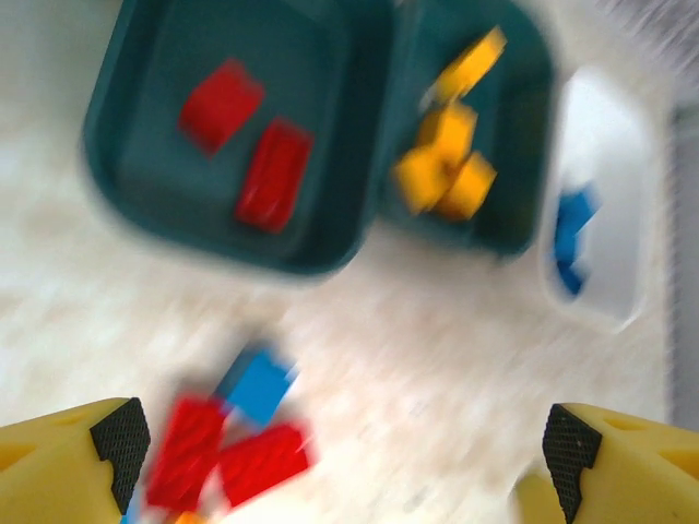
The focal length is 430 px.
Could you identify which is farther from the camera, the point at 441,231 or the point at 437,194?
the point at 437,194

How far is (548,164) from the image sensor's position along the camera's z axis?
374mm

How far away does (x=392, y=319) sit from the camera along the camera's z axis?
0.361 m

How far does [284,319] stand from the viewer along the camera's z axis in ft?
1.030

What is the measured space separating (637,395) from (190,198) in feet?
1.899

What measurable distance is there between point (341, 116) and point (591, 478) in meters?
0.308

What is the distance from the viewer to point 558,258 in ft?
1.457

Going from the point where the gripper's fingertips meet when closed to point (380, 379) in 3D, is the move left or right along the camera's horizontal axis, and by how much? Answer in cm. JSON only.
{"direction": "right", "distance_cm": 3.0}

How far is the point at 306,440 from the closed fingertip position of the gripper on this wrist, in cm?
21.5

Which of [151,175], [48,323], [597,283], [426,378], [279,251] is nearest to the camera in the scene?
[48,323]

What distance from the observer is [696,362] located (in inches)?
24.65

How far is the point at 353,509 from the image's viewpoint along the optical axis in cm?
32.8

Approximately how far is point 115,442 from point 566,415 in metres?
0.089

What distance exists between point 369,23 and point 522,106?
0.594ft

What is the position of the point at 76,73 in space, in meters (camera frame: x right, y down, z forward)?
(-0.162, -0.118, 0.260)

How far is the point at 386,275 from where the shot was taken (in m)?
0.361

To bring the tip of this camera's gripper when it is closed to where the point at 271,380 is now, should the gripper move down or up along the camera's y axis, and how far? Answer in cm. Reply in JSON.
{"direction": "down", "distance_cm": 3.9}

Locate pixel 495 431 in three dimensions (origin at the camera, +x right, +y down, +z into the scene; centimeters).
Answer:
(14.7, 16.0, 41.0)

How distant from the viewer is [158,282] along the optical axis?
10.78 inches

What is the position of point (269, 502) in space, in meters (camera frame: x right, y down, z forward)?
(-0.051, 0.165, 0.296)

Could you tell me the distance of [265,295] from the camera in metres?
0.308

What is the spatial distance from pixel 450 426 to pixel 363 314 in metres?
0.136

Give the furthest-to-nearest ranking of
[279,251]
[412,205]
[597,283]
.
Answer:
1. [597,283]
2. [412,205]
3. [279,251]

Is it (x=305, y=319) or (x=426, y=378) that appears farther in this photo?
(x=426, y=378)

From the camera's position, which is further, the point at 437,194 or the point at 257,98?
the point at 437,194

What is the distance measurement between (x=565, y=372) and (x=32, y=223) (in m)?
0.502

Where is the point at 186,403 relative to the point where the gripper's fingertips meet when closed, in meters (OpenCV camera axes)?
(-0.094, 0.048, 0.161)
